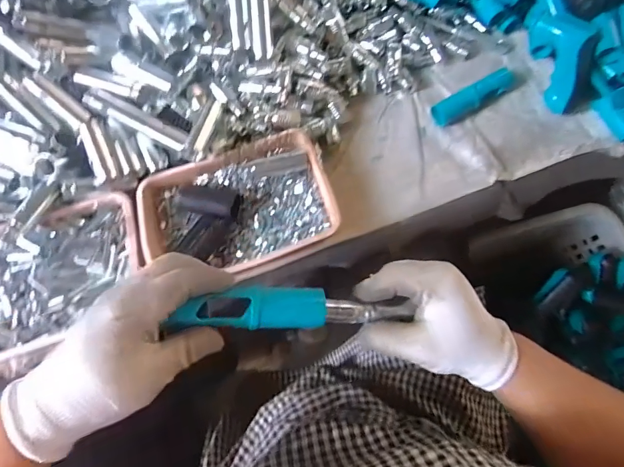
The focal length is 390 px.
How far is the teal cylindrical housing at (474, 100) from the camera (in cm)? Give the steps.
Edge pixels: (433, 120), (515, 74)
Actual size ≈ 12.6 cm
Size in pixels = sqrt((515 - 433)^2 + (120 - 74)^2) = 94 px
Distance = focal length * actual size / size in pixels = 390 * 12.6 / 94 = 52.3 cm
